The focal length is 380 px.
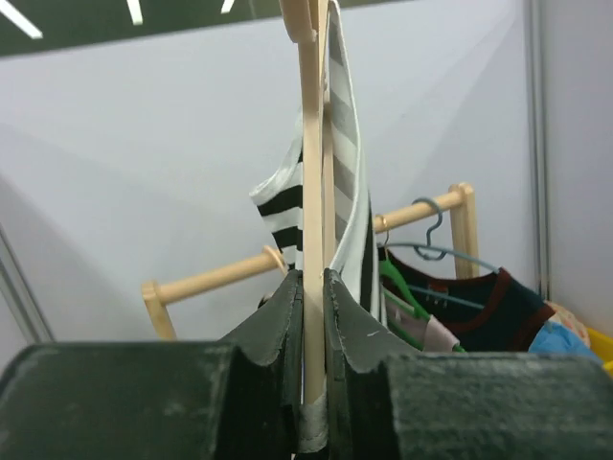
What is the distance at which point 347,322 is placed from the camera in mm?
92

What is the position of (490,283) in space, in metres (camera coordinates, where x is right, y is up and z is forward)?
(0.283, -0.083, 0.586)

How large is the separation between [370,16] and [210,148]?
1.384 ft

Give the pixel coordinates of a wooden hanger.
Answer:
[308,144]

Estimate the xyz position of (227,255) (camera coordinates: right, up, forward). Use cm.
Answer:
(-17.3, -5.1, 77.2)

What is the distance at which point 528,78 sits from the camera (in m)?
0.912

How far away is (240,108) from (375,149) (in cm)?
30.7

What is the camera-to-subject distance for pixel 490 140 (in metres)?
0.926

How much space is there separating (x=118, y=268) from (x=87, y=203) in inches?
5.21

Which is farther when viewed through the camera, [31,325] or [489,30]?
[489,30]

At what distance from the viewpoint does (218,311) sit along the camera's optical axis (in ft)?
2.590

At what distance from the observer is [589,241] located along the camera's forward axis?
925mm

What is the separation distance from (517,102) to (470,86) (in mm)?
152

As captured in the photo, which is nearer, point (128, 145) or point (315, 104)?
point (315, 104)

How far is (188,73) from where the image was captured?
67.0cm

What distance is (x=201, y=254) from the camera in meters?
0.753

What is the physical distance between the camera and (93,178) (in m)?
0.659

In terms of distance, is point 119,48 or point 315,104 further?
point 119,48
